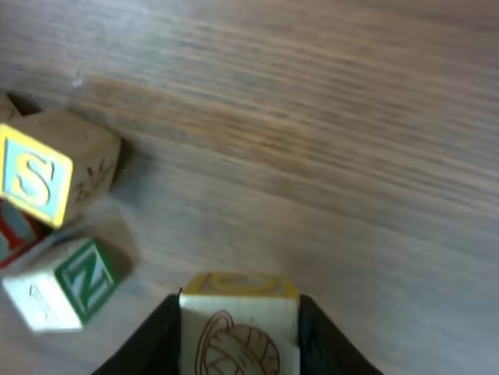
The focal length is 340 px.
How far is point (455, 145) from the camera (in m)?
0.110
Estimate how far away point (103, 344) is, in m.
0.192
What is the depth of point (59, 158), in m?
0.110
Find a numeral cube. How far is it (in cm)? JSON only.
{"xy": [239, 307], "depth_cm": 7.9}
